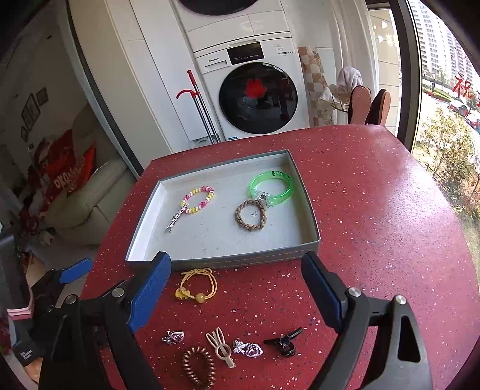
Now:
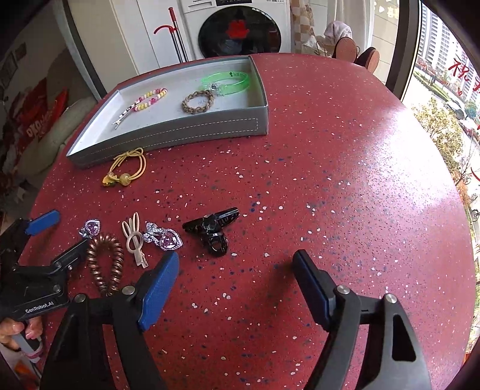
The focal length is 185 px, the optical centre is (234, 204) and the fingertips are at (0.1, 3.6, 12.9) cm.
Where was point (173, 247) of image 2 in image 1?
[256, 355]
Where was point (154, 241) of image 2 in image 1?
[241, 352]
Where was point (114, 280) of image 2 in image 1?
[211, 380]
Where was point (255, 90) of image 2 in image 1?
[300, 199]
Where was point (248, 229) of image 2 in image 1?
[308, 337]
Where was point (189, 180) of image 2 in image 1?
[260, 302]
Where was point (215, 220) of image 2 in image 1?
[289, 338]
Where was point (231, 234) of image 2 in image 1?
[296, 342]
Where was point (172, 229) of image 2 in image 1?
[255, 343]
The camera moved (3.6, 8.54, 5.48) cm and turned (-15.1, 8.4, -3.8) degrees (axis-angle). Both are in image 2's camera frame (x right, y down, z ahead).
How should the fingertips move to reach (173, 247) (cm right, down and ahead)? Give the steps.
Match in image 1: (256, 355)
Lens distortion: too large to triangulate
Estimated depth ~ 13.4 cm
Right of the camera ~ -4.7 cm
Down from the camera ~ 3.2 cm
From the fingertips = (right, down, depth) - fingertips = (-4.7, 3.2, 13.4) - (0.1, 3.6, 12.9) = (-4.8, -0.4, 0.5) cm
Between the fingers? maybe
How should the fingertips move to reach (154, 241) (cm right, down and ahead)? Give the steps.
Match in image 1: (241, 352)
Lens distortion: too large to triangulate
Estimated depth ~ 13.4 cm
Right of the camera ~ -6.3 cm
Down from the camera ~ 2.9 cm
From the fingertips = (right, down, depth) - fingertips = (-6.3, 2.9, 13.4) - (0.1, 3.6, 12.9) = (-6.4, -0.7, 0.5) cm
Between the fingers? no
